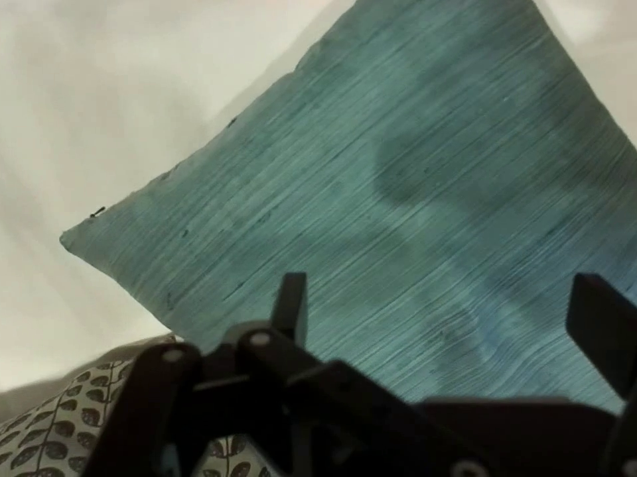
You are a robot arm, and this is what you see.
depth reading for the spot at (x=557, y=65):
27.4 cm
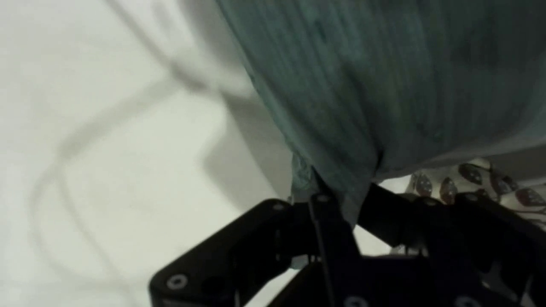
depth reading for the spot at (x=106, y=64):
21.7 cm
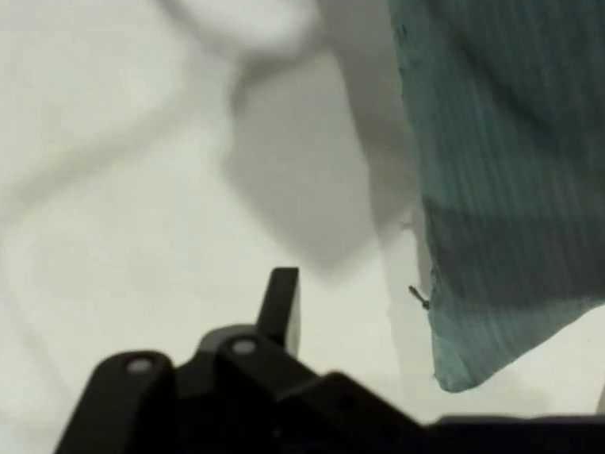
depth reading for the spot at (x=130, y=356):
11.1 cm
